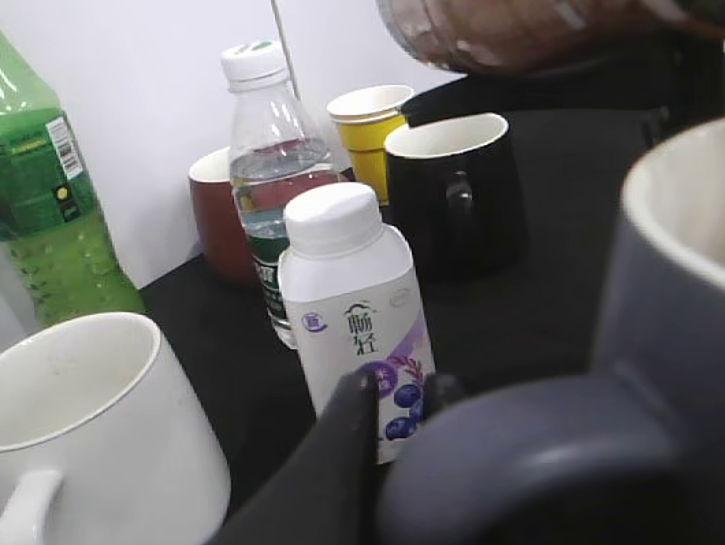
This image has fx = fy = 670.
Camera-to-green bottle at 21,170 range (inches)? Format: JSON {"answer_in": 14.0}
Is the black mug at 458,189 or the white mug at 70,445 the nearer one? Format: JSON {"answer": "white mug"}
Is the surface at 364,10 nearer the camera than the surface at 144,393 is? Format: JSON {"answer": false}
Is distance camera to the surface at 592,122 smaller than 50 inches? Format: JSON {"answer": true}
